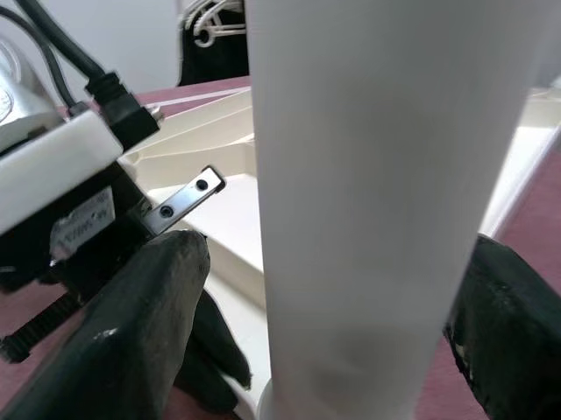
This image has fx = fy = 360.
estimated 3D distance, the point at 50,144 to the point at 24,183 = 12 mm.
measured depth of the point at 374,269 = 61 mm.
true distance the point at 285,196 to the point at 374,269 = 20 mm.
estimated depth of the point at 81,206 = 110 mm.
true distance the point at 133,329 to the point at 327,322 = 35 mm.
depth to the point at 327,322 = 68 mm.
camera-to-point at 285,196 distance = 62 mm.
